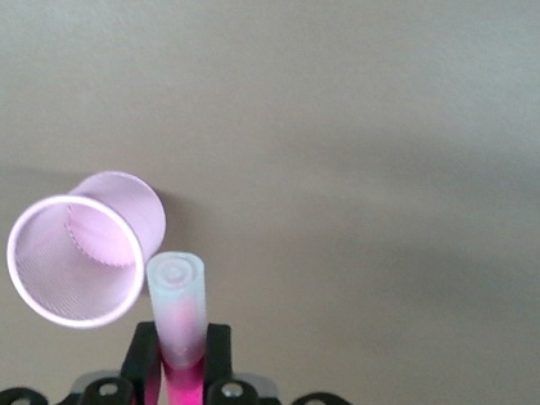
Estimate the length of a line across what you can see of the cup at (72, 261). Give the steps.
Physical size ≈ 12.1 cm
Edge pixels: (17, 288), (164, 218)
Size in the image = √((164 - 17)² + (288 - 218)²) = 163 px
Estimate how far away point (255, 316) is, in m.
0.42
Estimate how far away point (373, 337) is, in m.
0.41
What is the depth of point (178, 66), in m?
0.38
